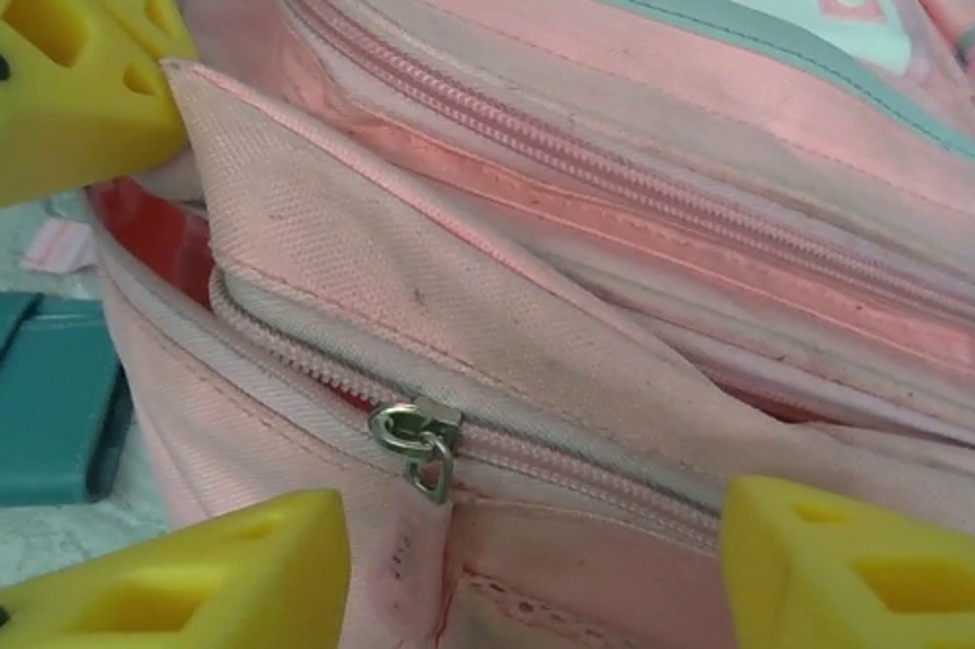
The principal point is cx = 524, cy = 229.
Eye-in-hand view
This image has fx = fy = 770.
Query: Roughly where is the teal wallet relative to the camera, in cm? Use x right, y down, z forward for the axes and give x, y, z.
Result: -18.0, 5.4, 26.5
